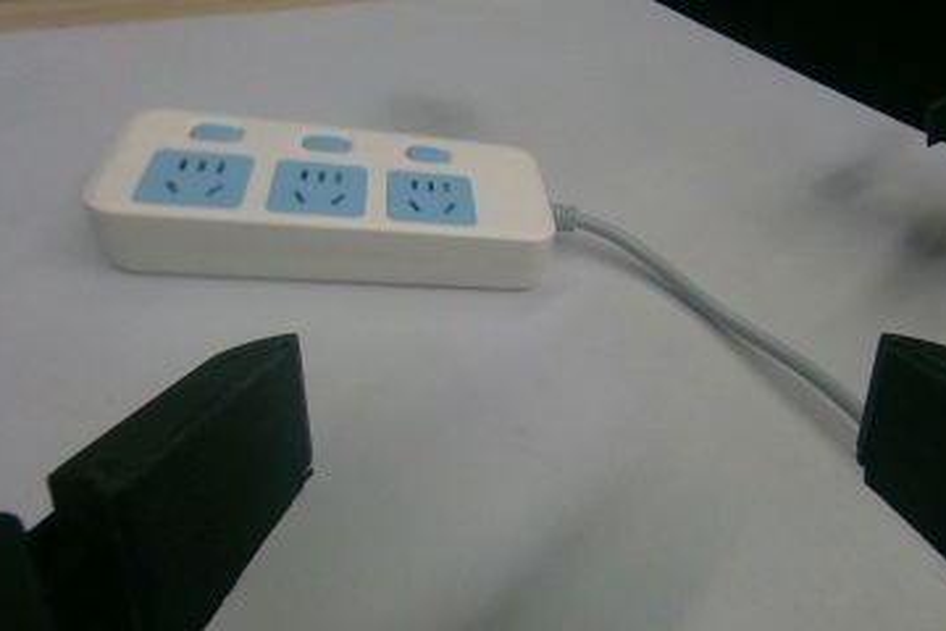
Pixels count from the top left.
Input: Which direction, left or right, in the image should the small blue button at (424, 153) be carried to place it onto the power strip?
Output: Left
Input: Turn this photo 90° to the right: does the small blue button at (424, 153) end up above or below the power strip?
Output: Below
